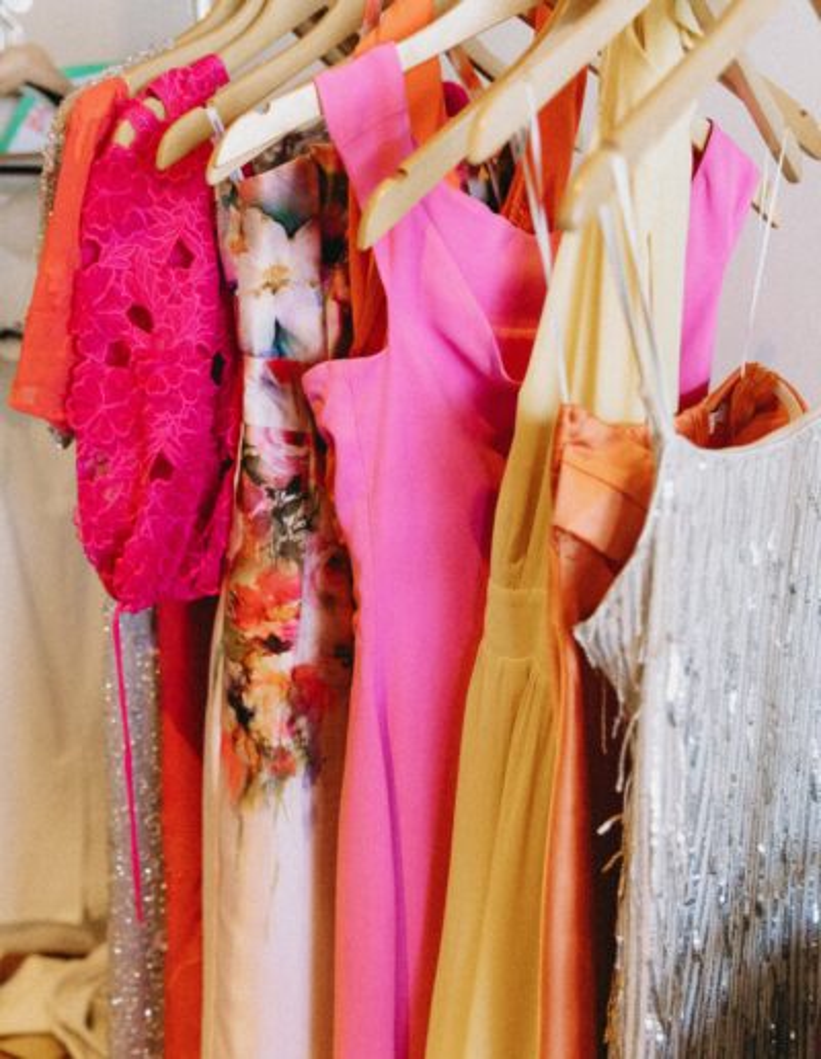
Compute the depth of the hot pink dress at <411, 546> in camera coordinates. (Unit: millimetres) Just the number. 1587
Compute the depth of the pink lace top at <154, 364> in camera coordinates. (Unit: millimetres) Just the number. 1638
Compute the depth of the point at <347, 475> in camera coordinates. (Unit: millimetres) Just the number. 1562
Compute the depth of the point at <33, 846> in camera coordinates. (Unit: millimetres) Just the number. 2423
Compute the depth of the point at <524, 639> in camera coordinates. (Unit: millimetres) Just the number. 1505
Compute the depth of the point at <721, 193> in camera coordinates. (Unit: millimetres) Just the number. 1611
